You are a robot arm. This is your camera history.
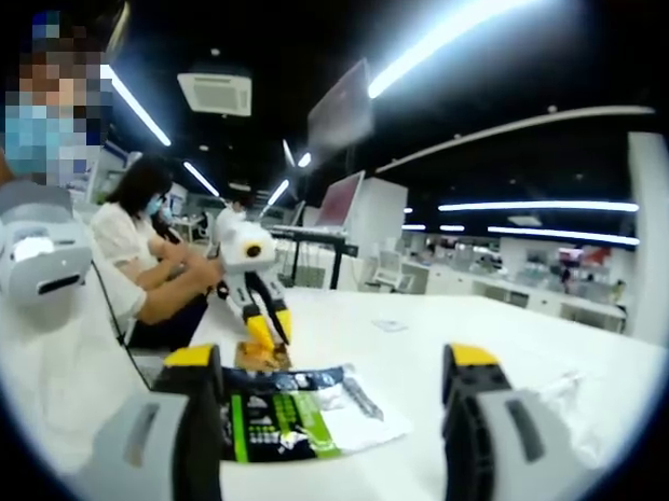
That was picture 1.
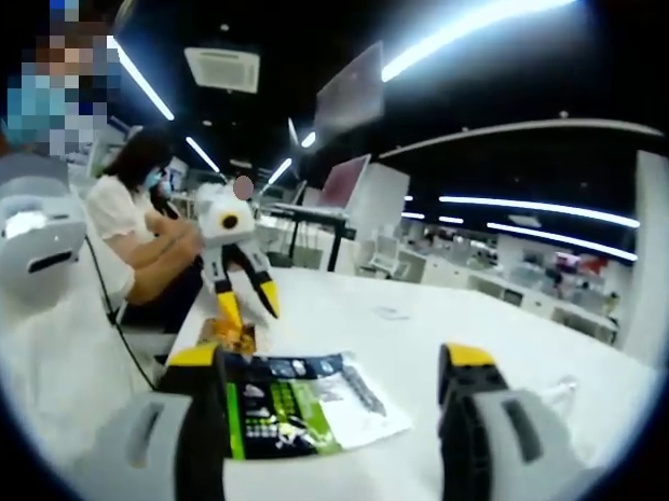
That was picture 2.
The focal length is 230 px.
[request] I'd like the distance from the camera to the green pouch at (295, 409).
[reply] approximately 0.14 m
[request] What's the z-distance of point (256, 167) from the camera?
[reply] approximately 5.12 m
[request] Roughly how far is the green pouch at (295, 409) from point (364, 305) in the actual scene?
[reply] approximately 0.32 m
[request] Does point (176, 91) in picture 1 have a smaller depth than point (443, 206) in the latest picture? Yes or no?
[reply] yes
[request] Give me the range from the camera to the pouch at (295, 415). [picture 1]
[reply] approximately 0.14 m
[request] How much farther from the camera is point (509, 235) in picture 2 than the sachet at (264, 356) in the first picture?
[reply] 3.70 m
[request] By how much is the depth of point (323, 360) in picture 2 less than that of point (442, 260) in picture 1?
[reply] 4.11 m
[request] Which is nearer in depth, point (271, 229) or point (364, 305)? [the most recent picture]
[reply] point (364, 305)
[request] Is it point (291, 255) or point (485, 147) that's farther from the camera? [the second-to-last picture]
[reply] point (485, 147)
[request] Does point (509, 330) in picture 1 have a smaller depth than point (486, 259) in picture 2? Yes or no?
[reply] yes
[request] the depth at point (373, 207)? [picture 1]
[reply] approximately 4.30 m
